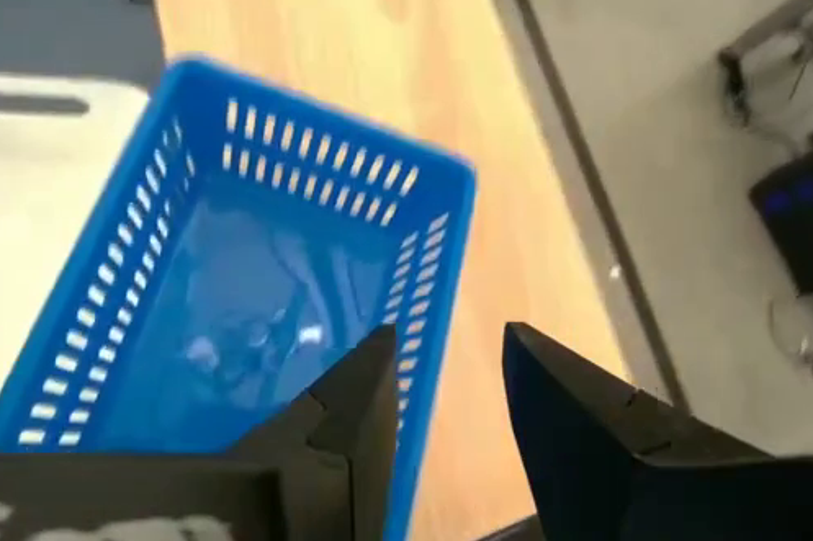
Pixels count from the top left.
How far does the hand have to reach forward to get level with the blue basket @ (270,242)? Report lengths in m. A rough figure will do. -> approx. 0.11 m
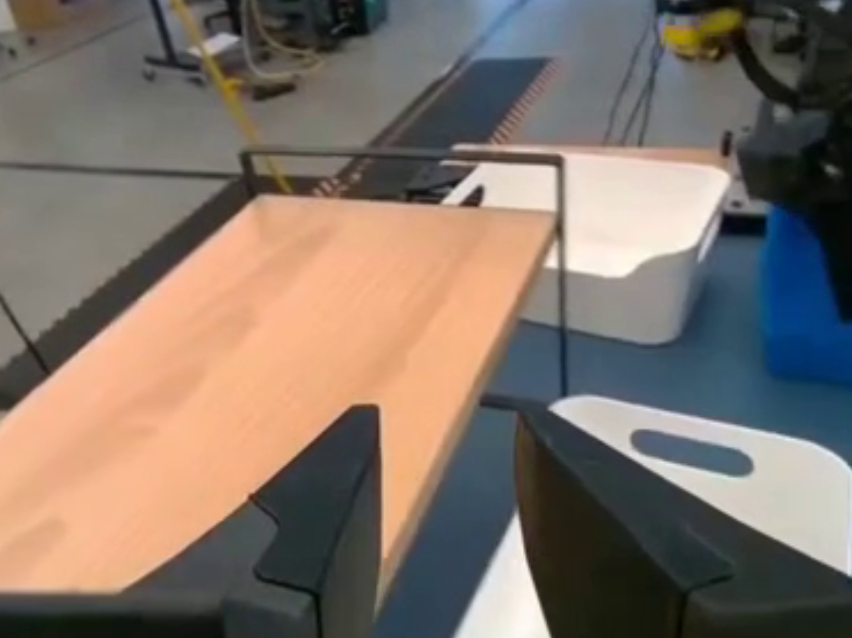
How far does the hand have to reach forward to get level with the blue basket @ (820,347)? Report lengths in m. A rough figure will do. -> approx. 0.33 m
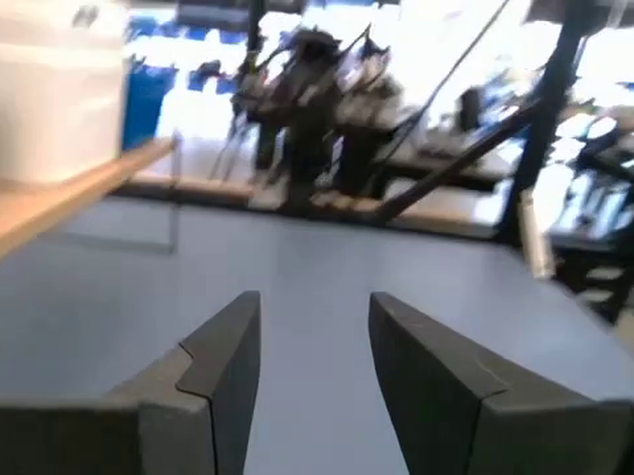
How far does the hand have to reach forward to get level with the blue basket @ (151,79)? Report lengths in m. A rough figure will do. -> approx. 0.38 m
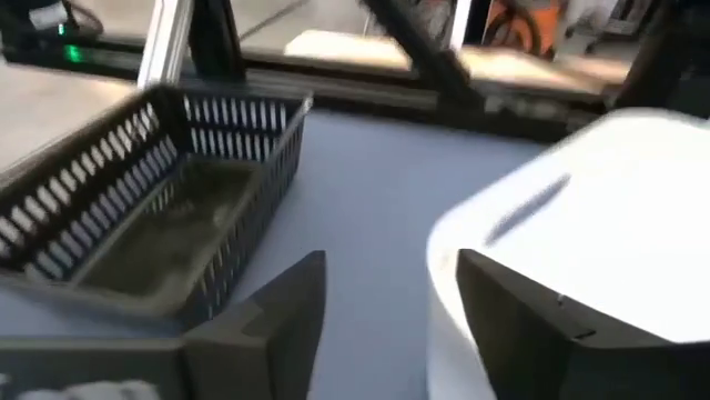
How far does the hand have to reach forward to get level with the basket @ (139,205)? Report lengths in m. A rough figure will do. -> approx. 0.12 m
